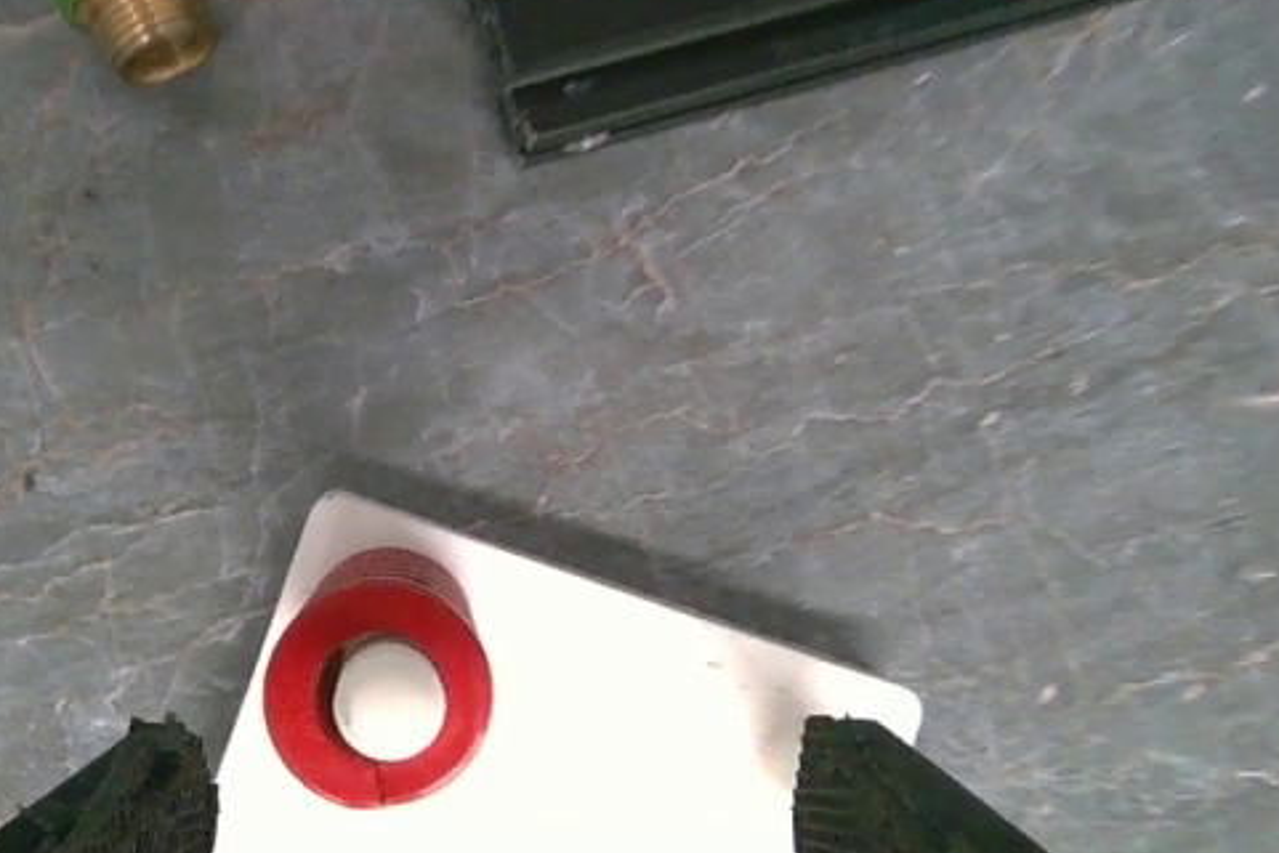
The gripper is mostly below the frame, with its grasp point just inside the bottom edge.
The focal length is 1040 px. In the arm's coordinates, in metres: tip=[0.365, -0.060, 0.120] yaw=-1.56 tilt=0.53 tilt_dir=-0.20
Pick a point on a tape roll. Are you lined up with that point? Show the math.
Tape roll: pixel (392, 593)
Going straight down, the gripper lands at: (486, 745)
Offset right in the picture ≈ -0.012 m
Offset up in the picture ≈ 0.020 m
Picture right, in the arm's axes = (cos(yaw), sin(yaw)) = (cos(-1.56), sin(-1.56)) = (0.011, -1.000)
Picture up, in the arm's axes = (-sin(yaw), cos(yaw)) = (1.000, 0.011)
Move = offset right × picture right + offset up × picture up = -0.012 × (0.011, -1.000) + 0.020 × (1.000, 0.011) = (0.020, 0.012) m
Goal = tip + move = (0.365, -0.060) + (0.020, 0.012) = (0.385, -0.048) m
Length of the move = √(0.020² + 0.012²) = 0.023 m
Lined up (within 0.02 m)? 0.023 ≥ 0.02, so no
